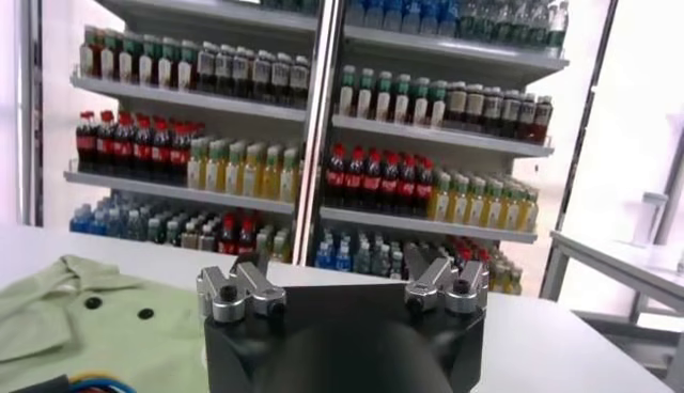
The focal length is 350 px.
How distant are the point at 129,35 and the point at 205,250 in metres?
0.870

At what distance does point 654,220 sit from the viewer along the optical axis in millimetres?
1226

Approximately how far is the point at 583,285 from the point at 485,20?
180.2cm

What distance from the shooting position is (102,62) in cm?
132.0

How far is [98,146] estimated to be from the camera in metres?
1.340

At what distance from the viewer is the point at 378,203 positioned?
144.5cm

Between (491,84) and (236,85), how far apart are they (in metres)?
1.147

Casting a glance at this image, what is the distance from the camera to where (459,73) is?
5.188ft

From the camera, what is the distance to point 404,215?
4.699 feet

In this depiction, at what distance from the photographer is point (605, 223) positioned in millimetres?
2150

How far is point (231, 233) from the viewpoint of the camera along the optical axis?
1.417 metres

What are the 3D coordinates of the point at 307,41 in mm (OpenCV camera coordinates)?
(-156, -691, 1501)

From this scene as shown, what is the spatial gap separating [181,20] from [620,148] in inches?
96.15

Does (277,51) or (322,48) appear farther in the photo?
(277,51)

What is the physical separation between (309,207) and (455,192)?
0.602 meters

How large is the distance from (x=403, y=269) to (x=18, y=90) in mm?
2263

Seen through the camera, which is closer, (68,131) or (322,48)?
(322,48)

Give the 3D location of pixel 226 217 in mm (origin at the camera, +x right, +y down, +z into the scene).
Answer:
(-493, 62, 1476)

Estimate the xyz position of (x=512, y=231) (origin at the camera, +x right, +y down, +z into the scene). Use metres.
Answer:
(0.703, 0.119, 1.458)

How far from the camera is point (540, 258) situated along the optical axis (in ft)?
6.054

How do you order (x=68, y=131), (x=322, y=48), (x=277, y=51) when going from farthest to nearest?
(x=68, y=131) → (x=277, y=51) → (x=322, y=48)

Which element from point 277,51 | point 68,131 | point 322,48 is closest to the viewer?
point 322,48
